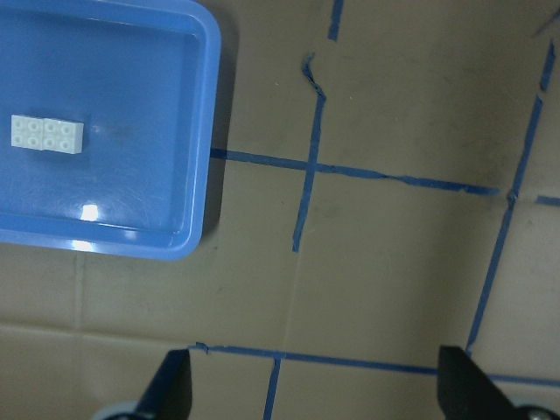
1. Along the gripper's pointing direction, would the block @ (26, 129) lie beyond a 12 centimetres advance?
Yes.
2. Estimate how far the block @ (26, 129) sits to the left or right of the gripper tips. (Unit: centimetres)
From here, 27.5 centimetres to the left.
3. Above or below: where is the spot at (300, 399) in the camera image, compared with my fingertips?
The spot at (300, 399) appears below the fingertips in the camera image.
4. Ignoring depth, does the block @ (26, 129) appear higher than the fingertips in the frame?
Yes.
